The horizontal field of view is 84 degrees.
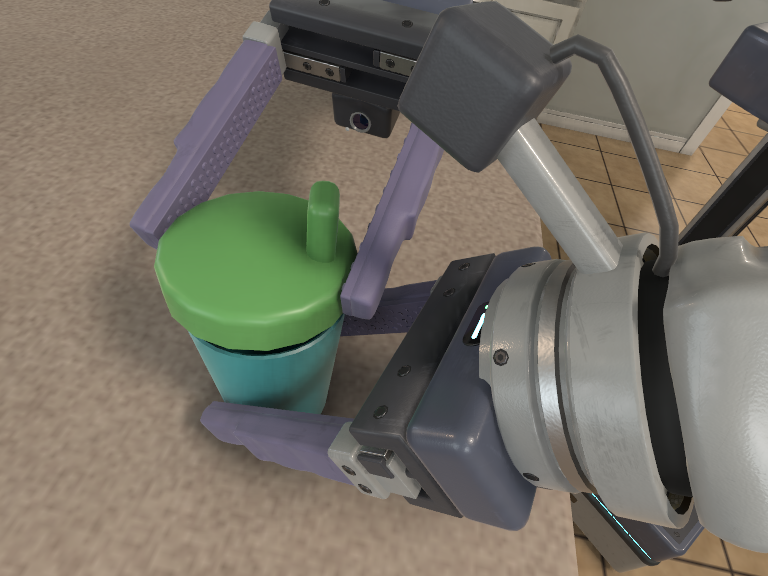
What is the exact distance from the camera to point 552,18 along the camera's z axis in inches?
71.27

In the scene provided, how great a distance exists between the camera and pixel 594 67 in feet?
7.496

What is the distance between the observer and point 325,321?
146 mm

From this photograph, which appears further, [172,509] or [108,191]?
[108,191]

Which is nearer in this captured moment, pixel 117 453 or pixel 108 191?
pixel 117 453

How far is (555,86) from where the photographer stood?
0.277 ft

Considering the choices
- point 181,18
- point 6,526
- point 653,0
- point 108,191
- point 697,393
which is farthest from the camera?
point 653,0

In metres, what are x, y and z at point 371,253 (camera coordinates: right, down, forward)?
(-0.004, -0.012, 0.145)

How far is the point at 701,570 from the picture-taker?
1.061 m

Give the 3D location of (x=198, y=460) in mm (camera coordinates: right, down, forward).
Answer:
(-92, 85, 212)

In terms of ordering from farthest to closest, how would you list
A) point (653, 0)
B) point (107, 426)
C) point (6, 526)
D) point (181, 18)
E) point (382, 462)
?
point (653, 0) → point (181, 18) → point (107, 426) → point (6, 526) → point (382, 462)

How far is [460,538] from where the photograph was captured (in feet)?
0.672

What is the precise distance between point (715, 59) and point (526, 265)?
2.858 metres

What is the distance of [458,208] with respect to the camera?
374 millimetres

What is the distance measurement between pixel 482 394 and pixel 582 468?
2.7 cm

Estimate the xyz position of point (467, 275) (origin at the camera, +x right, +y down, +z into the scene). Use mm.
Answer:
(30, -5, 154)

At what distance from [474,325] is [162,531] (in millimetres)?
171

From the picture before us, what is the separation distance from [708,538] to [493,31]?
1496 mm

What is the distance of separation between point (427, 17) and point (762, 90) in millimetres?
701

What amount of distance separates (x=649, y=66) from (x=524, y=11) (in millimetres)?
909

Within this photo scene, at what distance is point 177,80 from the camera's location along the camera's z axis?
455 millimetres

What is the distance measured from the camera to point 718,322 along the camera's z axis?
0.243ft

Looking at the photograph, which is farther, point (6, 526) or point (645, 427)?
point (6, 526)
